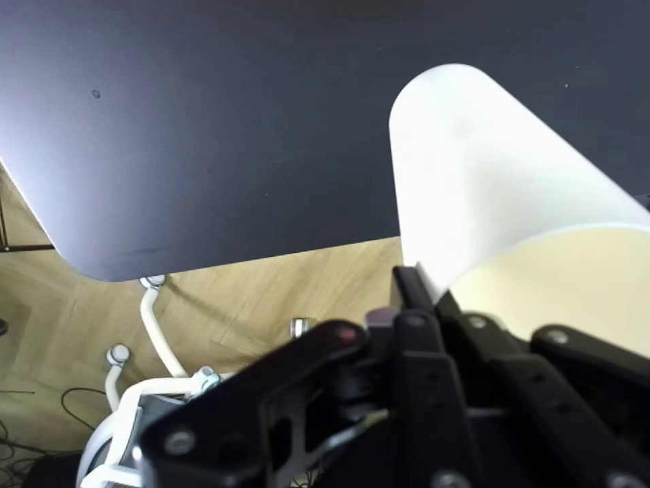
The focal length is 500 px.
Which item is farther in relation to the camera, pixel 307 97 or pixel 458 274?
pixel 307 97

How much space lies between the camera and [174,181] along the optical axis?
20.29 inches

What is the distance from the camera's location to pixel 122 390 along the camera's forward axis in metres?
1.852

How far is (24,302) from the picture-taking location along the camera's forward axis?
5.458 ft

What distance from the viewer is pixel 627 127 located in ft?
1.519

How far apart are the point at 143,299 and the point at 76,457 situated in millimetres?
1060

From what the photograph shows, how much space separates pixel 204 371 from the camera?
1277 mm

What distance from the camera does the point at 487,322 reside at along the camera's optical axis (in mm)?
128

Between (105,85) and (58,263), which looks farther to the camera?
(58,263)

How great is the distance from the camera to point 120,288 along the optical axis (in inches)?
63.38

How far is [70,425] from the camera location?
2.033 metres

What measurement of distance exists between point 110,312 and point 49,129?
1.309 meters

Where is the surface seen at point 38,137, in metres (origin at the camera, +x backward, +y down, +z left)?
(-0.494, -0.105, 0.283)

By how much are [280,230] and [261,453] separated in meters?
0.462

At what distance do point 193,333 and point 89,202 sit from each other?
4.019 ft

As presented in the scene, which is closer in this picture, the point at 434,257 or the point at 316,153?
the point at 434,257

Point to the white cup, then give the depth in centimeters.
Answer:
(489,170), 15.9 centimeters

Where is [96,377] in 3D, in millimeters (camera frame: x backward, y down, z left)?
(-1858, 497, 852)
